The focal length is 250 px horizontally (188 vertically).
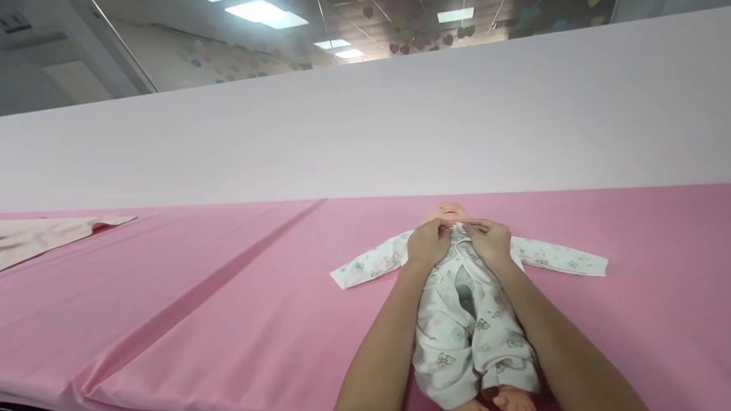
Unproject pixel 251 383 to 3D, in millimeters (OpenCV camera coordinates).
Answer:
(-145, 296, 303)

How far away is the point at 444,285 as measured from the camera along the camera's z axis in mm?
329

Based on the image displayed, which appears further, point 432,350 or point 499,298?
point 499,298

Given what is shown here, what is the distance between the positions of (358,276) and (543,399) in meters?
0.343

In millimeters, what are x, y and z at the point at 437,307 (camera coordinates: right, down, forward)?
(91, 172, 291)

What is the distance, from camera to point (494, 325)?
0.247m

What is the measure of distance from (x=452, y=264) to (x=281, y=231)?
529mm

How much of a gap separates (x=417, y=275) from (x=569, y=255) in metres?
0.307

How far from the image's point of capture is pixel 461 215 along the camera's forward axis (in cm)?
48.7

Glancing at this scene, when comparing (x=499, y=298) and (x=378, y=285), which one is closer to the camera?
(x=499, y=298)

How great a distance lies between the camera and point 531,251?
15.69 inches

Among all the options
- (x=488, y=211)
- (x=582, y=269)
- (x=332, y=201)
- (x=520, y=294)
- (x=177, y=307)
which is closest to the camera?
(x=520, y=294)

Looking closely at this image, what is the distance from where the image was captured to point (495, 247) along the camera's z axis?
0.334 metres

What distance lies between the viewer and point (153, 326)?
17.31 inches

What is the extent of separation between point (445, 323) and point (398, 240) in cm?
22.9

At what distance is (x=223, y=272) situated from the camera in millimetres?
579

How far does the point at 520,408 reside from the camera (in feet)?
0.539

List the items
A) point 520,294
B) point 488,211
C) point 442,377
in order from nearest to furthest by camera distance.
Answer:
point 442,377, point 520,294, point 488,211

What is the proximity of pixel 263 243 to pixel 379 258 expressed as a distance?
0.361m

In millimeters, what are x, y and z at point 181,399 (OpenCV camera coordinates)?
(-232, 323, 314)

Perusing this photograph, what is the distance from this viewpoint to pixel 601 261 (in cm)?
36.8

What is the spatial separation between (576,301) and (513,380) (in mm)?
240

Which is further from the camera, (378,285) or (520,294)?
(378,285)
